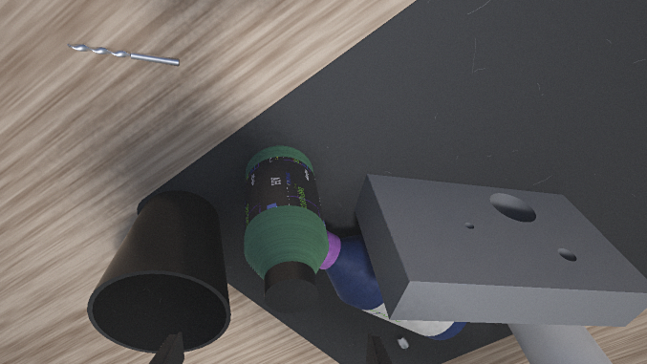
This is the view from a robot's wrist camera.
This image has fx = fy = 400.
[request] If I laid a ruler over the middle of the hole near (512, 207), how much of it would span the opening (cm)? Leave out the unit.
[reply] 4
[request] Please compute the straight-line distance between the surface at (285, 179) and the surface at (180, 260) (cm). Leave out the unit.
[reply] 8
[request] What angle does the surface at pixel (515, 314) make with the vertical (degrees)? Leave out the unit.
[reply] 90
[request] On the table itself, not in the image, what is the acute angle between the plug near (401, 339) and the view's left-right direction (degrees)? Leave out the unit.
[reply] 65
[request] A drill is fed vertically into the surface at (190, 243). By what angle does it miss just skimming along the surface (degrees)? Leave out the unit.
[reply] 8
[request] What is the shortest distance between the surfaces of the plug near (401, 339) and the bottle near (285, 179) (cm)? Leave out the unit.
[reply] 24
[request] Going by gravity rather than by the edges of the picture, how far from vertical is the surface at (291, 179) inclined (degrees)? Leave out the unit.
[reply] 0
